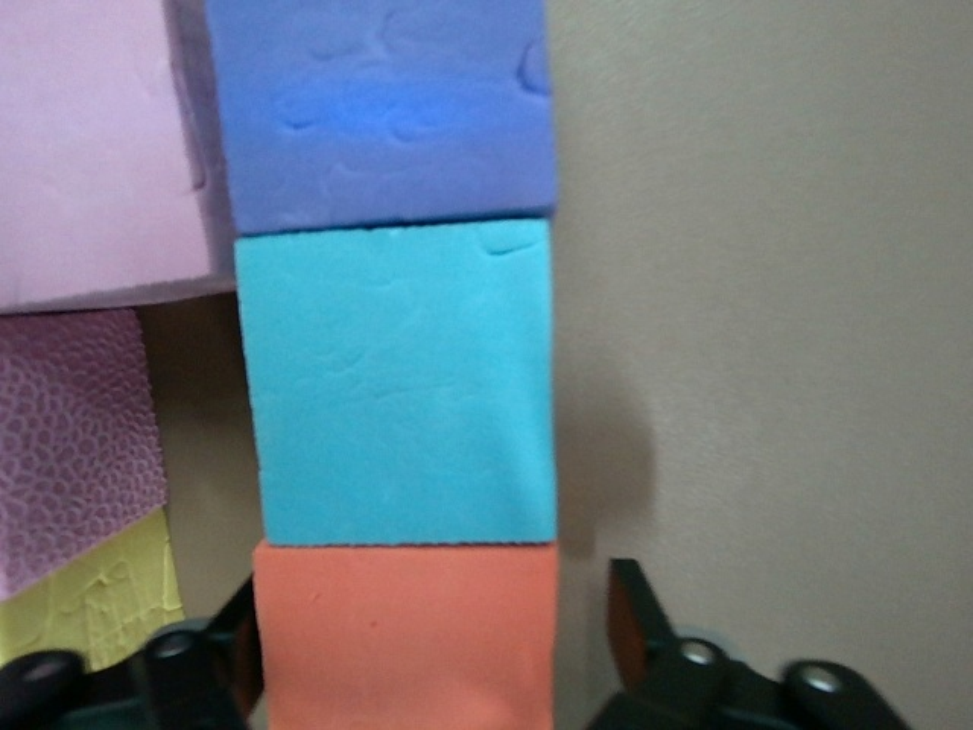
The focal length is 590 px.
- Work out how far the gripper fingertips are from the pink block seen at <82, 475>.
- 100 mm.
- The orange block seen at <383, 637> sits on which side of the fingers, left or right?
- Left.
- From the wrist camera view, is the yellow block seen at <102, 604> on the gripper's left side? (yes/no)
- Yes.
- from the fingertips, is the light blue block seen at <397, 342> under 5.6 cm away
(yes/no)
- No.
